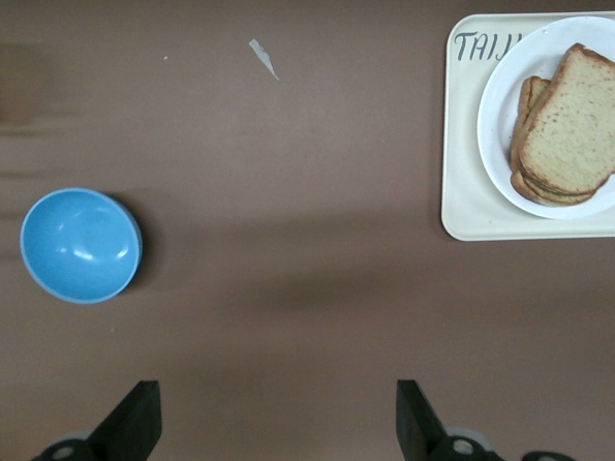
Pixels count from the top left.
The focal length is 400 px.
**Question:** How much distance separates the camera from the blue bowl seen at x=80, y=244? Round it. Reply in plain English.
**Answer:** Maybe 0.49 m.

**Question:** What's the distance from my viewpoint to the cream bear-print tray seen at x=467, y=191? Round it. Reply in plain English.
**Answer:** Looks like 0.50 m.

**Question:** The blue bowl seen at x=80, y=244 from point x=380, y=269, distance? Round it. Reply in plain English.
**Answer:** 0.38 m or so.

